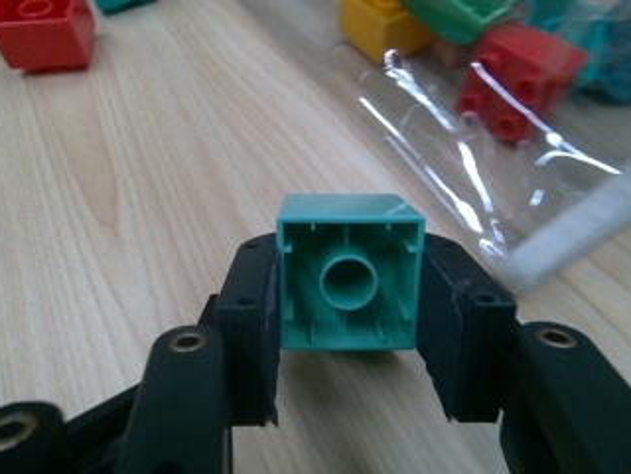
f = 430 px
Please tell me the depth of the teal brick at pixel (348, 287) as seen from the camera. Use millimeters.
Estimated at 94mm.
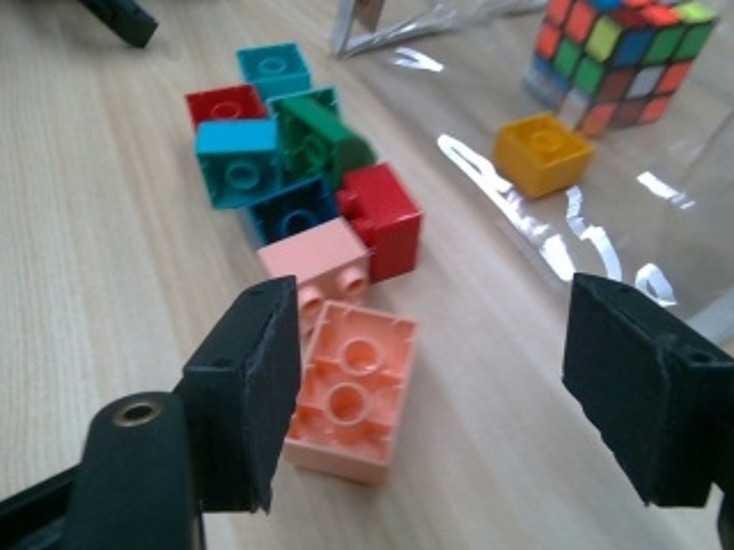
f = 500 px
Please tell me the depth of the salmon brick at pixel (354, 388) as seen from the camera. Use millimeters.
Estimated at 147mm.
